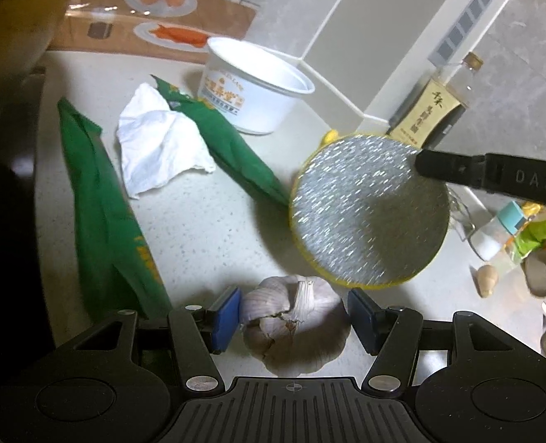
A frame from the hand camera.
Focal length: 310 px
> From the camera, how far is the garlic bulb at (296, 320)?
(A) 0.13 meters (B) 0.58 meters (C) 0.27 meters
(A) 0.13 meters
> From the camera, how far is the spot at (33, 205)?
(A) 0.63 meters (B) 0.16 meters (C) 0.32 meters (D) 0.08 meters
(B) 0.16 meters
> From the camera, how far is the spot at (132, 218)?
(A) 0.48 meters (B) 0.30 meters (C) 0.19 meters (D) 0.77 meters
(C) 0.19 meters
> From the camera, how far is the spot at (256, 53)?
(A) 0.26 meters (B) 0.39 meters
(B) 0.39 meters
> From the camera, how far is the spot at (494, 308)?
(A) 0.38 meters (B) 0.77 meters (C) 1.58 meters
(A) 0.38 meters
